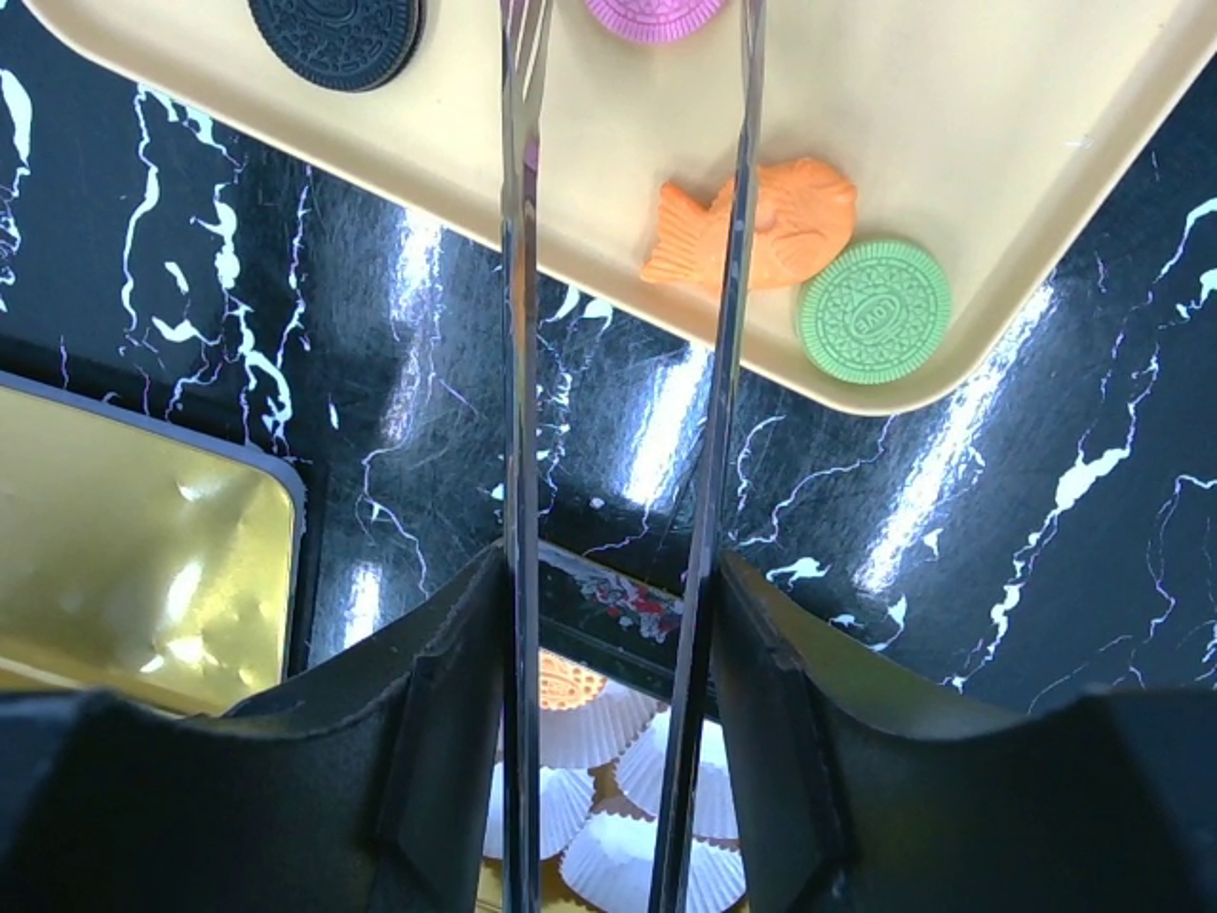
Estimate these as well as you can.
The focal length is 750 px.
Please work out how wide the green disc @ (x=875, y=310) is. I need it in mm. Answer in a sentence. From the image, the width of the green disc @ (x=875, y=310) is estimated at 45 mm.
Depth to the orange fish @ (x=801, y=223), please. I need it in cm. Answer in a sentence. Seen from the camera, the orange fish @ (x=801, y=223) lies at a depth of 20.6 cm.
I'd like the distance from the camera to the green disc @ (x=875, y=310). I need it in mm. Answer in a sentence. Looking through the camera, the green disc @ (x=875, y=310) is about 223 mm away.
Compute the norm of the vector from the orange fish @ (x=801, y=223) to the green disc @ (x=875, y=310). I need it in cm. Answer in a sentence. In the real scene, the orange fish @ (x=801, y=223) and the green disc @ (x=875, y=310) are separated by 3.8 cm, point to point.
